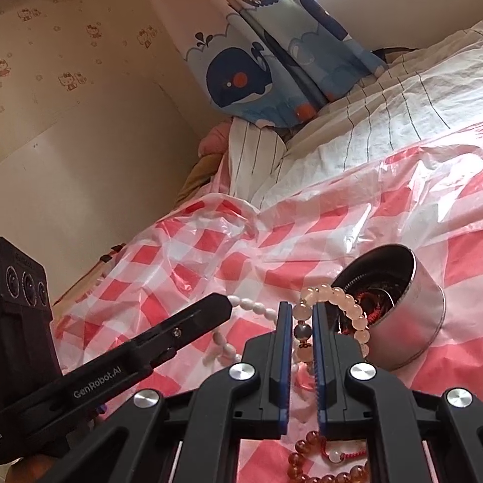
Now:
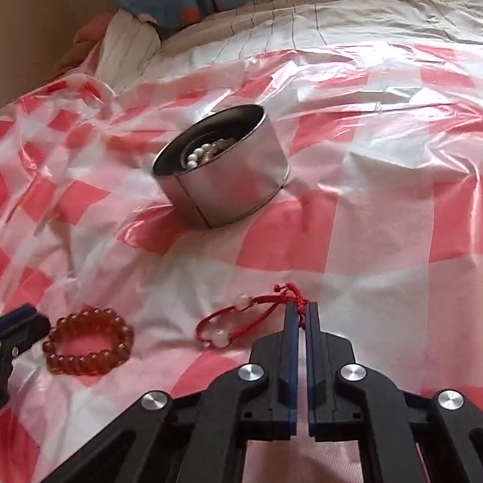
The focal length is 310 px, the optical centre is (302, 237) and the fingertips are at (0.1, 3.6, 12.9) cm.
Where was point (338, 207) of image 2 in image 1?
out of view
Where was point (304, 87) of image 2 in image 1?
[443, 199]
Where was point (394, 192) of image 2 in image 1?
out of view
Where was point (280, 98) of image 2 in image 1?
[424, 218]
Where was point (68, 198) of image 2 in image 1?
[235, 336]
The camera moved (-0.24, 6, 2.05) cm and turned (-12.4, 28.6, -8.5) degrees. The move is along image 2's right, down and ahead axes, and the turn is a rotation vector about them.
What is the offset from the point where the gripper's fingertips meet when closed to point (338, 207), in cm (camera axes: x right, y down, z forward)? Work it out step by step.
Same point in image 1: out of view, so can't triangulate
Estimated depth ≈ 18.1 cm
Right of the camera = (x − centre x) × depth ÷ focal length = (338 − 302) × 18.1 ÷ 310 = 2.1 cm
Down from the camera = (y − centre y) × depth ÷ focal length = (207 − 237) × 18.1 ÷ 310 = -1.8 cm
Offset = (right, down, depth) − fingertips = (2.1, -1.8, 18.1) − (0.1, 3.6, 12.9) = (2.0, -5.4, 5.2) cm
If I closed now, would that point be between the fingertips? no
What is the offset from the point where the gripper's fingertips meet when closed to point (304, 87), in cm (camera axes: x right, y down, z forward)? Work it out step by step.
Same point in image 1: (443, 199)
Lens distortion: too large to triangulate
Estimated depth ≈ 30.9 cm
Right of the camera ≈ 0.2 cm
Down from the camera ≈ -16.3 cm
Offset = (right, down, depth) − fingertips = (0.2, -16.3, 30.9) − (0.1, 3.6, 12.9) = (0.1, -19.9, 18.0) cm
If I closed now, would that point be between the fingertips? no
